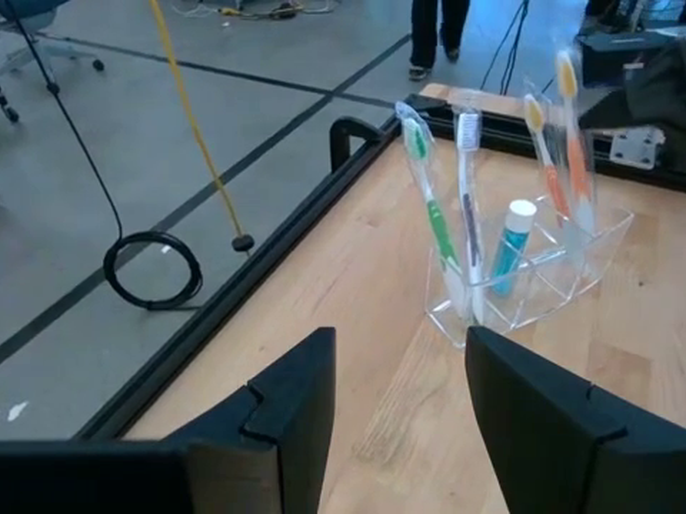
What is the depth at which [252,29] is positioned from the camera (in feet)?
12.312

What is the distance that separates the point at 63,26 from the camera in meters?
3.908

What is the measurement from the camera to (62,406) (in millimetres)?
1298

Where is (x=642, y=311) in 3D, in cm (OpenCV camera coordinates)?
(27.5, 5.1, 41.4)

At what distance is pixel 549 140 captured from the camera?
15.27 inches

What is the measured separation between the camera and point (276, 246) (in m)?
0.475

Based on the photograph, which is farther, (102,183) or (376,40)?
(376,40)

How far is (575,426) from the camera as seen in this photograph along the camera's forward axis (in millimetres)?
61

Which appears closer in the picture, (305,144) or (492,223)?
(492,223)

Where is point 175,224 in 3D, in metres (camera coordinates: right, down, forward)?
(-0.690, -0.132, 1.920)

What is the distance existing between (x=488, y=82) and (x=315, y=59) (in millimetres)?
1199

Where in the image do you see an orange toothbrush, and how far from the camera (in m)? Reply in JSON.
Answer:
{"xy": [573, 136], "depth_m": 0.358}

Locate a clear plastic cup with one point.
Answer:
(523,279)

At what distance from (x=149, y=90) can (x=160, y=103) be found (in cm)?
23.2

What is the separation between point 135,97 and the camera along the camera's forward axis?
2870mm

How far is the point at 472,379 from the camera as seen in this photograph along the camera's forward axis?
9.9cm

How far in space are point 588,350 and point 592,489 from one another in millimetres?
378

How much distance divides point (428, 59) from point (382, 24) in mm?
1040

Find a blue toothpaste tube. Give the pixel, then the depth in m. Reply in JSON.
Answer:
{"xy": [512, 247], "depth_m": 0.372}

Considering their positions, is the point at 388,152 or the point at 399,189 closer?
the point at 399,189
